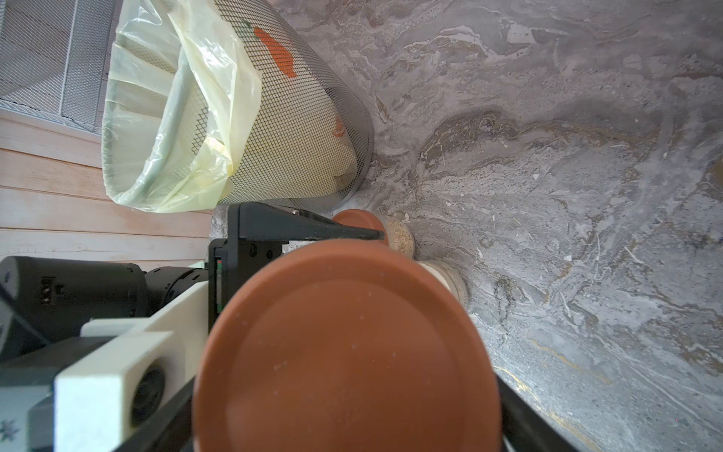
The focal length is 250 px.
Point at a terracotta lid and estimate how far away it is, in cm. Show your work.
Pixel: (345, 360)
Edges: (206, 345), (483, 345)
Size in the image = 483 - 206 = 277 px
True size ≈ 7.1 cm
Depth = focal length × true size / size in the image = 250 × 7.1 / 277 = 6.4 cm
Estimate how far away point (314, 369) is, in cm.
6.6
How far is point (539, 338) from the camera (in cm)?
26.9
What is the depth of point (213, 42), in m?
0.165
